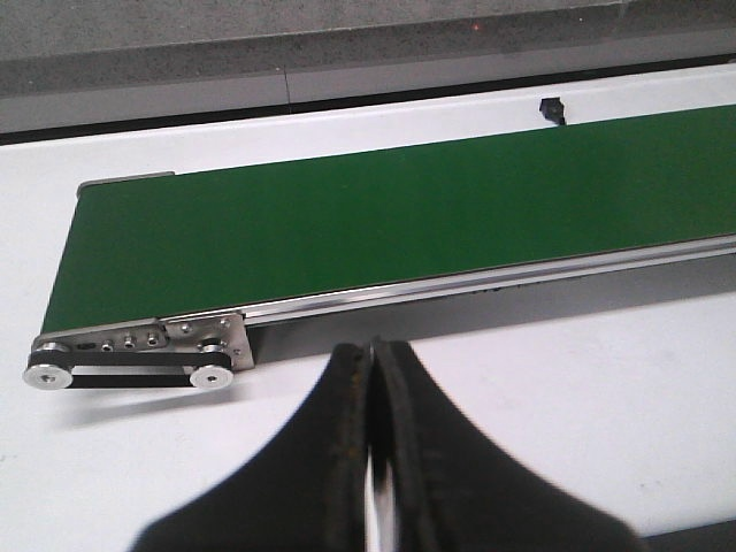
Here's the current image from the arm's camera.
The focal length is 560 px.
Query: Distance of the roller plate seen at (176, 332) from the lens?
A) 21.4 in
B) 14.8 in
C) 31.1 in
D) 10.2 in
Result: B
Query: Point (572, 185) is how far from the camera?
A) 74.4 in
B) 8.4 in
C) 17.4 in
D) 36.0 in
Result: C
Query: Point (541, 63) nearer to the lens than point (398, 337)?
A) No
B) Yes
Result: A
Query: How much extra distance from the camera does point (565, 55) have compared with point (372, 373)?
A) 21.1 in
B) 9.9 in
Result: A
